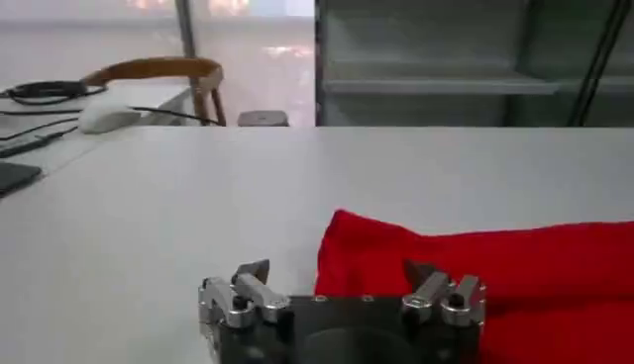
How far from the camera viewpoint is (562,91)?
48.99 inches

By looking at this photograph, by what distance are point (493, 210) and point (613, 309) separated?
143 millimetres

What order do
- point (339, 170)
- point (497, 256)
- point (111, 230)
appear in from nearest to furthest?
1. point (497, 256)
2. point (111, 230)
3. point (339, 170)

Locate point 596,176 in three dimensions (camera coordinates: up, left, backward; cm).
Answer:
(1.3, -37.0, -42.9)

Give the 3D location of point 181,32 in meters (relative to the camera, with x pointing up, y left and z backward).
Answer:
(0.813, 0.719, -1.713)

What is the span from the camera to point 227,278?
26.8cm

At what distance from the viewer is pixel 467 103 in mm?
1598

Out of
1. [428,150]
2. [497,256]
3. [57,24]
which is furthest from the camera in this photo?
[57,24]

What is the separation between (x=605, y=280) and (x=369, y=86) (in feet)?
3.604

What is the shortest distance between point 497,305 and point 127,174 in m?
0.445

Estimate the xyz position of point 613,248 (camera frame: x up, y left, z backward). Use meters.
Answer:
(-0.055, -0.259, -0.284)

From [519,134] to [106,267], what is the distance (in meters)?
0.636

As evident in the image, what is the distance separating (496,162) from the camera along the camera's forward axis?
467 millimetres

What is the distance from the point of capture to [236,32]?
171.5 cm

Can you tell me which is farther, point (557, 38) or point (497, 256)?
point (557, 38)

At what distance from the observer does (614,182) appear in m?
0.416

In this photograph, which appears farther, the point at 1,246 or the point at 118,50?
the point at 118,50

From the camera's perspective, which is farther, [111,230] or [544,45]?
[544,45]

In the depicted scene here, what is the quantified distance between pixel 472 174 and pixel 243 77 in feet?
5.363

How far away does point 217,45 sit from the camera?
1753 millimetres

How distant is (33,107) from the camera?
2.378ft

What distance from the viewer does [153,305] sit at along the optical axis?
0.798ft

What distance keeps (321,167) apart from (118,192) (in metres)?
0.256
